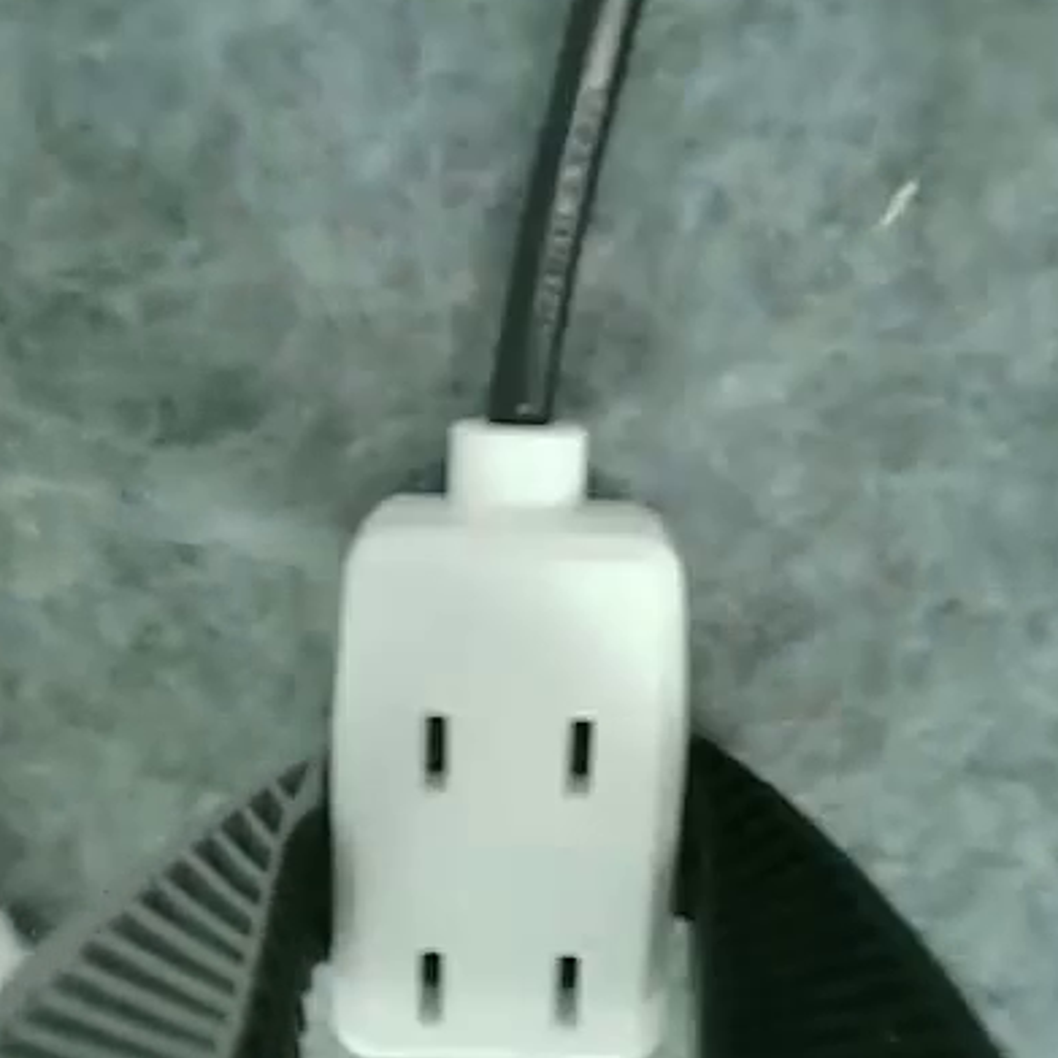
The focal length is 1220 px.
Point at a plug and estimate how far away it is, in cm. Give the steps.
Position in the image: (507, 715)
Opposite edges: (334, 739), (683, 749)
Size in pixels = √((683 - 334)² + (749 - 739)²) = 349 px
Real size ≈ 2.9 cm
Distance from the camera = focal length · real size / size in pixels = 1220 · 2.9 / 349 = 10.1 cm
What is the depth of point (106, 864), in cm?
12.7
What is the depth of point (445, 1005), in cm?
10.7
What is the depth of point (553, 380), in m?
0.100
